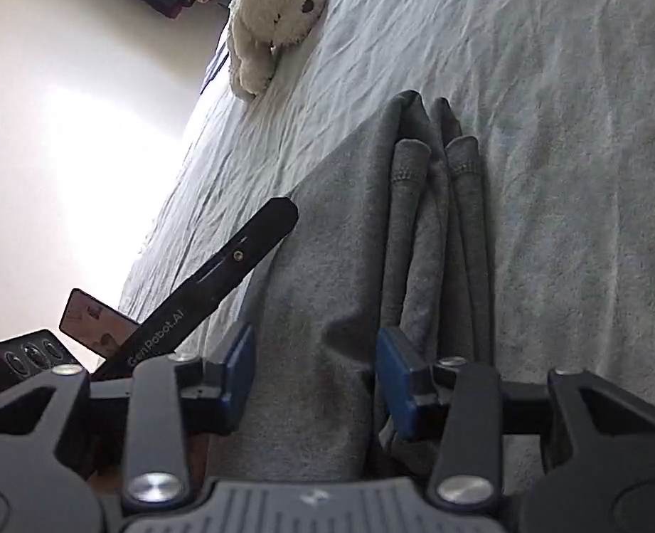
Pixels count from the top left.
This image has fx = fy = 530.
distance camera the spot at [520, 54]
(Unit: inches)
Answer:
approx. 8.9 in
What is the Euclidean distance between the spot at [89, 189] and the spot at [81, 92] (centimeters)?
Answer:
approx. 50.5 cm
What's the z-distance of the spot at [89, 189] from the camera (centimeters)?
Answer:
approx. 206.3 cm
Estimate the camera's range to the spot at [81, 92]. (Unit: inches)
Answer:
approx. 85.3 in
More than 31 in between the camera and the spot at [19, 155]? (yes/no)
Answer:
yes
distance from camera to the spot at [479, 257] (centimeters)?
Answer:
approx. 19.7 cm
